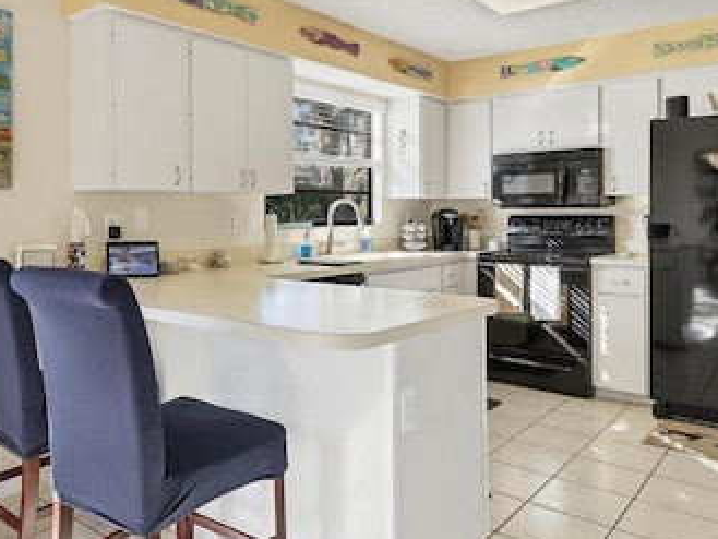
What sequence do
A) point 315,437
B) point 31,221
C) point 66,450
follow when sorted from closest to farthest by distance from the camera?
point 66,450, point 315,437, point 31,221

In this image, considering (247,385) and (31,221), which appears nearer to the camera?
(247,385)

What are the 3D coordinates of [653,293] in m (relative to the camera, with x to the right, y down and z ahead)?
(1.77, 0.13, 4.20)

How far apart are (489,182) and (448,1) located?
180cm

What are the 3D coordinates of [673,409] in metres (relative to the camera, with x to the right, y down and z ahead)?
(1.87, 0.83, 4.22)

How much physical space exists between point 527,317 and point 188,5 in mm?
3085

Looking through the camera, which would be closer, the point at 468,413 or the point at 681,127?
the point at 468,413

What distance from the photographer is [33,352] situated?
2.00 metres

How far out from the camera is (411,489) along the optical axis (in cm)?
197

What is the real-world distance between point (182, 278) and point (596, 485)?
7.11 ft

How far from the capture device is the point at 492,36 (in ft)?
15.1

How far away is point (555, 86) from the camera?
4917mm

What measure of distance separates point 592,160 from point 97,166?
11.4 feet

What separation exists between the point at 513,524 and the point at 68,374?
1907 mm

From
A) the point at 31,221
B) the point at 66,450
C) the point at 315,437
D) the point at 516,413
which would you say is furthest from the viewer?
the point at 516,413

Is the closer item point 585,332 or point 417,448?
point 417,448

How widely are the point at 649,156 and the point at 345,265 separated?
2.15 metres

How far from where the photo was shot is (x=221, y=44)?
333 centimetres

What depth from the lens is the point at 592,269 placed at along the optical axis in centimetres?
451

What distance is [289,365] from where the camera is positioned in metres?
2.12

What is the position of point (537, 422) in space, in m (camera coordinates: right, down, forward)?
(1.05, 0.91, 4.08)

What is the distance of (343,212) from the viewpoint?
16.4 feet

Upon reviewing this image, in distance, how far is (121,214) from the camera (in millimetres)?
3203
